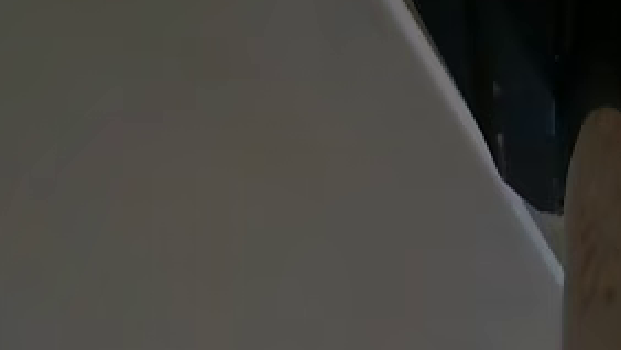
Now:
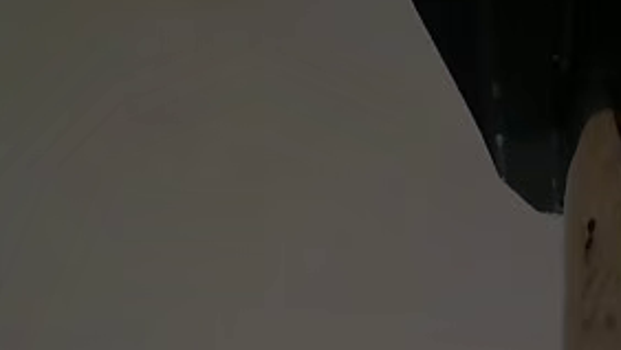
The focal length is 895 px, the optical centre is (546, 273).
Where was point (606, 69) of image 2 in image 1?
on the gripper
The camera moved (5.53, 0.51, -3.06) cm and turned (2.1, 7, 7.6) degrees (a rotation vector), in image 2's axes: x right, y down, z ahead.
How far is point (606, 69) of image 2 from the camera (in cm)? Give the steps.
In image 1: it moves with the camera, so can't triangulate
Depth ≈ 7.1 cm
